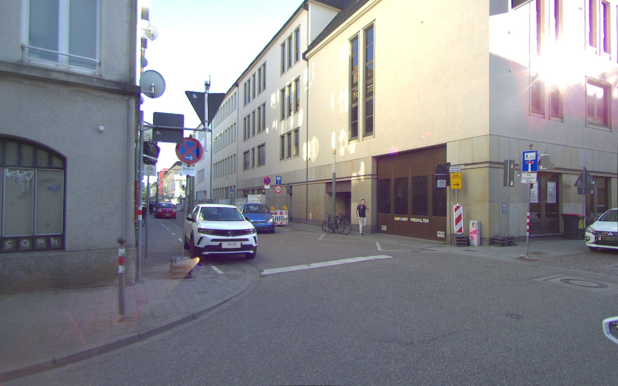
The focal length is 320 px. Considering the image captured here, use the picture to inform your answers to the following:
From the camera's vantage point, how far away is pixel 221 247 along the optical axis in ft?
27.1

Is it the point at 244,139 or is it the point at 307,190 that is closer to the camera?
the point at 307,190

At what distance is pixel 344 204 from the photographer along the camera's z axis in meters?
22.4

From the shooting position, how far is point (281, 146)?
28.6 meters

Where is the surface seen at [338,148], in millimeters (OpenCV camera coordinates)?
(1747, -2904, 20273)

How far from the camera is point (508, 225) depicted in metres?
12.4

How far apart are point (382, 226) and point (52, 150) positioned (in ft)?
48.0

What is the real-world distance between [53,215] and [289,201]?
72.3ft

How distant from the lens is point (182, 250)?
990 centimetres

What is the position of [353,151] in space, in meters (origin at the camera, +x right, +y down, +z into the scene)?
(2.49, -2.52, 18.89)

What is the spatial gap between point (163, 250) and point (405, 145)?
1133cm

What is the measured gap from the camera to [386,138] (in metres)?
16.5

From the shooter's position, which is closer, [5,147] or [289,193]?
[5,147]

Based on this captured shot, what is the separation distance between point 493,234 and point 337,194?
38.5 ft

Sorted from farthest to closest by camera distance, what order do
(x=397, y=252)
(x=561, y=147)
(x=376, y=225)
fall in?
(x=376, y=225)
(x=561, y=147)
(x=397, y=252)

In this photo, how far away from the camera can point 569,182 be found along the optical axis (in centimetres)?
1426

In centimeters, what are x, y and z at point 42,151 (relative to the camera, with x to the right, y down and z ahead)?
(-476, -74, 560)

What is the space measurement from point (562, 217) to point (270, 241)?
12421 mm

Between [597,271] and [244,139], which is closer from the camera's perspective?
[597,271]

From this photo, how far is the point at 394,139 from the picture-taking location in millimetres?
15952

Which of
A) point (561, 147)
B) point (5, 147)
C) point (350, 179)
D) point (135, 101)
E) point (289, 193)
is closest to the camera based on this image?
point (5, 147)

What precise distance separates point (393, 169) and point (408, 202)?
198cm

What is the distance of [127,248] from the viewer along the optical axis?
6.06 metres
